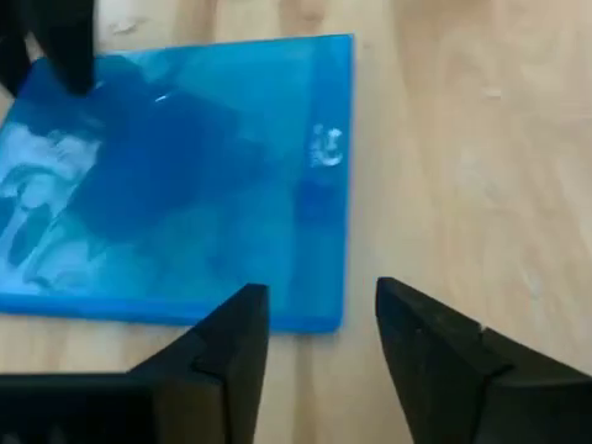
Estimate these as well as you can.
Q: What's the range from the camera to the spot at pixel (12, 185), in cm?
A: Roughly 17.5 centimeters.
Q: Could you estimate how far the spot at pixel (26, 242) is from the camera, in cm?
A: 16.1 centimeters.
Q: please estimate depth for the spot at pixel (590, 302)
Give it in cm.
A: Roughly 12.3 centimeters from the viewpoint.
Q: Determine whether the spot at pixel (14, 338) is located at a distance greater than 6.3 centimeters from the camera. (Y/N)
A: Y.
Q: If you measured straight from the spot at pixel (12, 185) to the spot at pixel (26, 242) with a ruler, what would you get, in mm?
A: Looks like 33 millimeters.
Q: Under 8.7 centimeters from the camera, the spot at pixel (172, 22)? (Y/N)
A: N.
